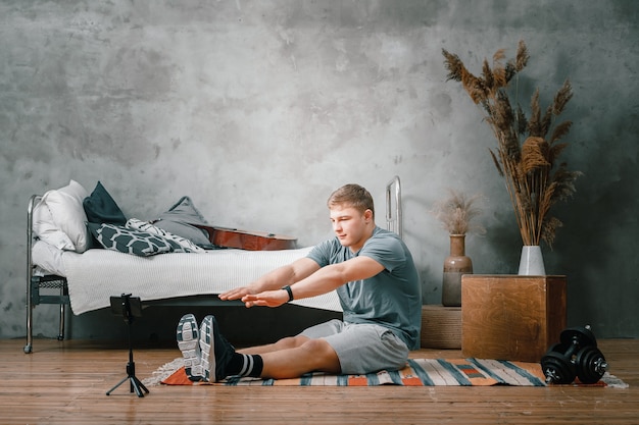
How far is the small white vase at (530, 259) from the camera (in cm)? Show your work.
Edge pixels: (531, 245), (531, 276)
True size ≈ 17.6 cm
Size in pixels = 276 - 245 = 31 px
Focal length ≈ 680 px
Depth = focal length * true size / size in pixels = 680 * 17.6 / 31 = 386.1 cm
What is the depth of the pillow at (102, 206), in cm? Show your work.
Edge pixels: (96, 183), (125, 223)
True size ≈ 29.3 cm
Size in pixels = sqrt((125 - 96)^2 + (223 - 183)^2) = 49 px
Depth = focal length * true size / size in pixels = 680 * 29.3 / 49 = 406.6 cm
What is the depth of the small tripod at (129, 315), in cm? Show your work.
Edge pixels: (135, 297), (130, 392)
True size ≈ 33.1 cm
Size in pixels = sqrt((135 - 130)^2 + (392 - 297)^2) = 95 px
Depth = focal length * true size / size in pixels = 680 * 33.1 / 95 = 236.9 cm
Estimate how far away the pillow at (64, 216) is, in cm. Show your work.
Edge pixels: (71, 179), (71, 250)
True size ≈ 38.3 cm
Size in pixels = 250 - 179 = 71 px
Depth = focal length * true size / size in pixels = 680 * 38.3 / 71 = 366.8 cm
